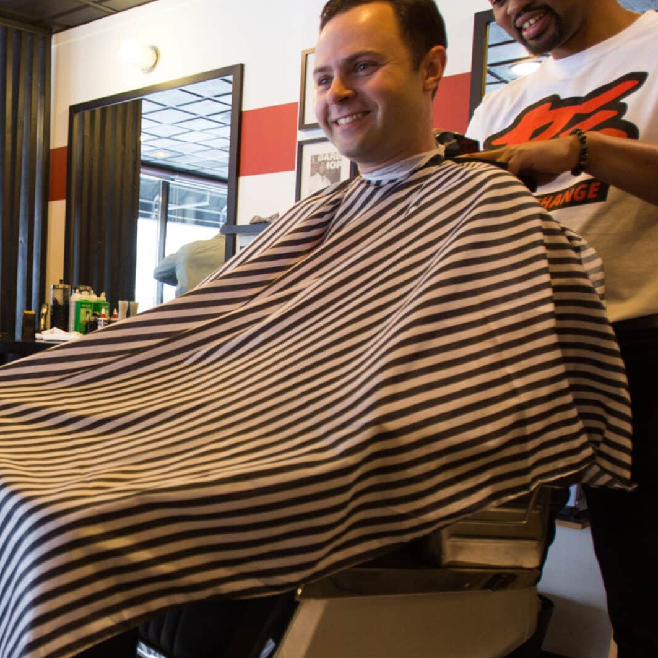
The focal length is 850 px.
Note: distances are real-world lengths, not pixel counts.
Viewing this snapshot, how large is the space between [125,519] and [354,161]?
0.82 meters

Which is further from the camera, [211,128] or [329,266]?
[211,128]

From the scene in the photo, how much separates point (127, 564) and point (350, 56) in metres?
0.89

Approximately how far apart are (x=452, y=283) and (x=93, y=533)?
55 cm

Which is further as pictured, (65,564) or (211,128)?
(211,128)

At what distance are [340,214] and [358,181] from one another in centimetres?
6

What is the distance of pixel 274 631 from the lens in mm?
880

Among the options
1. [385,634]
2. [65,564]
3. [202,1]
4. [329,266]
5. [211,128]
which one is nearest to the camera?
[65,564]

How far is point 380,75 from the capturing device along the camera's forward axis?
1.35 m

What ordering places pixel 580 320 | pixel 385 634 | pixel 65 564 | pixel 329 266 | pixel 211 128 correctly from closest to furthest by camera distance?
pixel 65 564 → pixel 385 634 → pixel 580 320 → pixel 329 266 → pixel 211 128

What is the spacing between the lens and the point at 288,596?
0.87 meters

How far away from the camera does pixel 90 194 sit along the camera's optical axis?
16.0ft

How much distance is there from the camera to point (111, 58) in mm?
4618

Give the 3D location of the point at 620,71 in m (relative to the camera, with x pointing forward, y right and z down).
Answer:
(1.54, 0.48, -0.42)

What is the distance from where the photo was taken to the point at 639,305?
1.46 metres

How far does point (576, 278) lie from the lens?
113 cm

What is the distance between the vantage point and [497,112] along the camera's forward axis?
5.85 ft

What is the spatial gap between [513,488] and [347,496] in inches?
8.3

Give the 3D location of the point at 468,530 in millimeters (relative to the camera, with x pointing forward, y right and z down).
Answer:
(1005, 163, 238)

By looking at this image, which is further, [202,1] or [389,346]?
[202,1]

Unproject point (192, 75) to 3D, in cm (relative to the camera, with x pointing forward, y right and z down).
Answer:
(422, -67, -122)

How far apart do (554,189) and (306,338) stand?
618 millimetres

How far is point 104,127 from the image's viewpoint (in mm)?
4895
